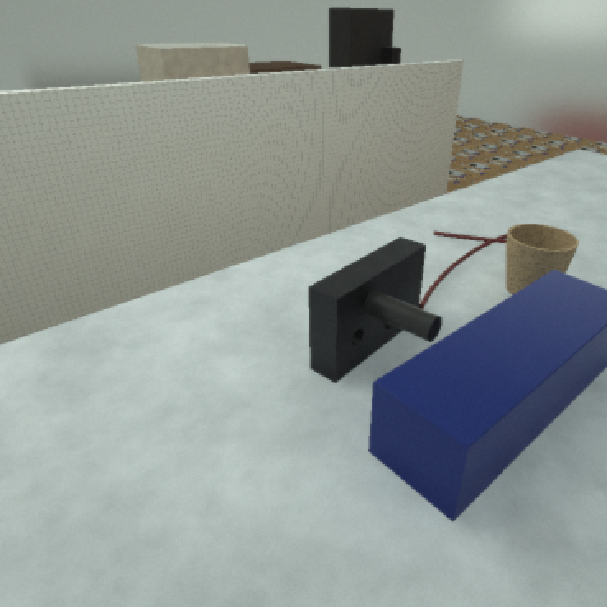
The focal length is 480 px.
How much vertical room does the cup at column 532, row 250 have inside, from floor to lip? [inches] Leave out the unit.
2.4

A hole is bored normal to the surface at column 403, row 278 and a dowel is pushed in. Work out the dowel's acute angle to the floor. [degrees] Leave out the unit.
0

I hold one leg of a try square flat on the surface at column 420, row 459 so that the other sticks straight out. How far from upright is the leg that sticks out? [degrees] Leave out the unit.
90

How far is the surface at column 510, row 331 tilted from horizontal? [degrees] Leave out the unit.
0

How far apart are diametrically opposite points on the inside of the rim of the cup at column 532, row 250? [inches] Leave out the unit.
2.5

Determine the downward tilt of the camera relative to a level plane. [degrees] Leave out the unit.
32

